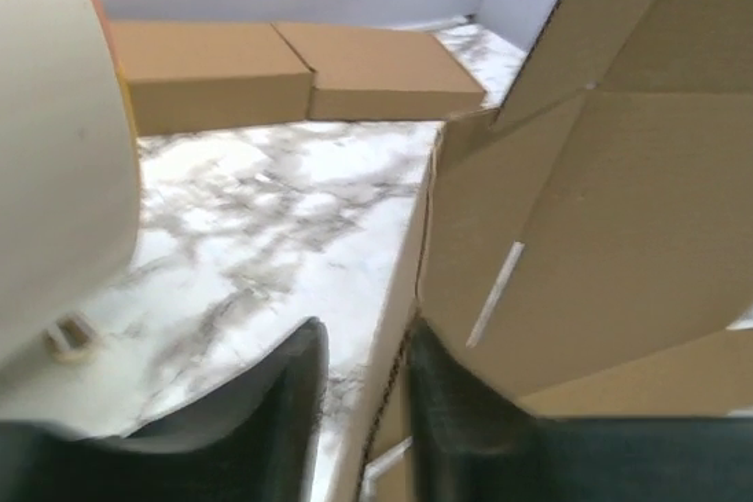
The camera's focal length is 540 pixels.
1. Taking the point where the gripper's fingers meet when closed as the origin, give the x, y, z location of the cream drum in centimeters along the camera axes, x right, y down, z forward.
(-9.4, -5.4, 0.7)
